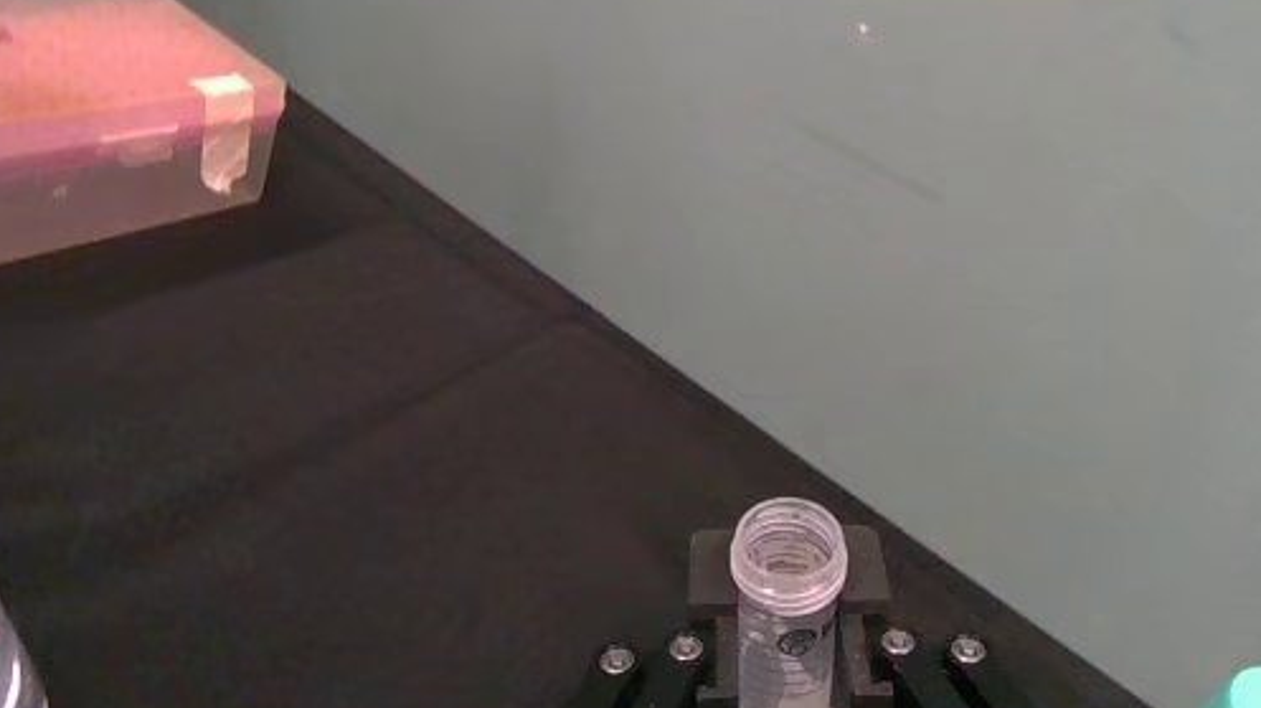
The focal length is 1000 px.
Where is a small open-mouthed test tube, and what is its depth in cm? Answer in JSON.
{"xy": [792, 564], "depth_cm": 15.1}
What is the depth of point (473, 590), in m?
0.30
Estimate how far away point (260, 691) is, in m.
0.26
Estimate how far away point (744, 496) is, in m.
0.37
